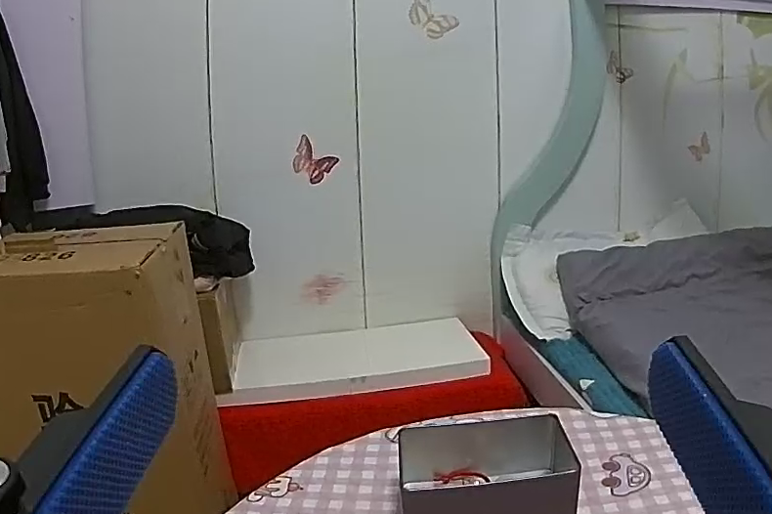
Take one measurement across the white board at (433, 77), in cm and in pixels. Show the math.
True size: about 38.2 cm
Endpoints: (357, 79), (494, 76)
Size in the image = sqrt((494 - 357)^2 + (79 - 76)^2) = 137 px
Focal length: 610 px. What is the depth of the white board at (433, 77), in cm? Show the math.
Distance from the camera = focal length * true size / size in the image = 610 * 38.2 / 137 = 170.1 cm
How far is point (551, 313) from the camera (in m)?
1.505
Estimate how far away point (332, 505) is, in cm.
48.4
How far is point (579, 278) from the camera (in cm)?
148.2
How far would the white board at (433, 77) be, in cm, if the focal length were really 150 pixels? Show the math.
Distance from the camera = focal length * true size / size in the image = 150 * 38.2 / 137 = 41.8 cm
